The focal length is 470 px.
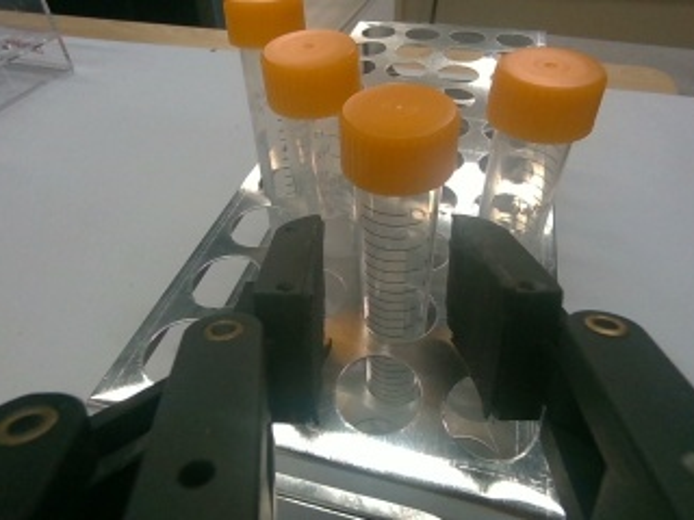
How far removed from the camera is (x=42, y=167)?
300 mm

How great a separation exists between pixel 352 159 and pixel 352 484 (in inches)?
2.57

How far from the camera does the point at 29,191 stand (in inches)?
11.10

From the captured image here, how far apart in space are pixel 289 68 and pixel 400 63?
14.6cm

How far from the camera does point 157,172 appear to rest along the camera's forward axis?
0.963 feet

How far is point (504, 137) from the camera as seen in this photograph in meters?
0.097

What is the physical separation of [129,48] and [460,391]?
17.97 inches

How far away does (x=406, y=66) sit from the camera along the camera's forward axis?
221 millimetres

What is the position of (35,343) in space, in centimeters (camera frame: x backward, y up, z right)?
(-20.4, -3.6, -13.5)

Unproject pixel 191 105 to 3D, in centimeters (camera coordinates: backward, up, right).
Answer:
(-35.4, 11.6, -11.6)

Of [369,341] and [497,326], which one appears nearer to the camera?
[497,326]

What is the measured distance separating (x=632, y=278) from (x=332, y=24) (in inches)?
96.57

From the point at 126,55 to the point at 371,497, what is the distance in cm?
44.5

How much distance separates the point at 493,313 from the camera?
78mm

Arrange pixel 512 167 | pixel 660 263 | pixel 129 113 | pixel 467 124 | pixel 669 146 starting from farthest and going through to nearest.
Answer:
pixel 129 113 > pixel 669 146 > pixel 660 263 > pixel 467 124 > pixel 512 167

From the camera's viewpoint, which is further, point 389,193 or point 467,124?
point 467,124

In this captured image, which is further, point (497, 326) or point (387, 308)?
point (387, 308)

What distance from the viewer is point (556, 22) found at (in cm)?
131.0

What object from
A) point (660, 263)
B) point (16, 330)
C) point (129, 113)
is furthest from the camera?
point (129, 113)

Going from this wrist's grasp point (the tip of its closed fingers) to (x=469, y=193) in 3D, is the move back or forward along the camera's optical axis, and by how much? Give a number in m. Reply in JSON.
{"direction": "forward", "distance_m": 0.033}

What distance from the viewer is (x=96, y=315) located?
215mm

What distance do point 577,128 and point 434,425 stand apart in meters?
0.066

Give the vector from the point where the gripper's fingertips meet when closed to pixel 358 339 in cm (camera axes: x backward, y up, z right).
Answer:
(-0.1, -1.2, -0.7)

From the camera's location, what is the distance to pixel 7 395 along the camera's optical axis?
18.7 centimetres

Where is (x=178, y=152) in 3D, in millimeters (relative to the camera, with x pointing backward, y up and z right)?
(-309, 70, -110)

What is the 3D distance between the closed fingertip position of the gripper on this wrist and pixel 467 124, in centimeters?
9.9

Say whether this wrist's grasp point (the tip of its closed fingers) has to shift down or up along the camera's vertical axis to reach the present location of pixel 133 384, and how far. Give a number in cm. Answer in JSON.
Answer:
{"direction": "down", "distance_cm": 1.8}
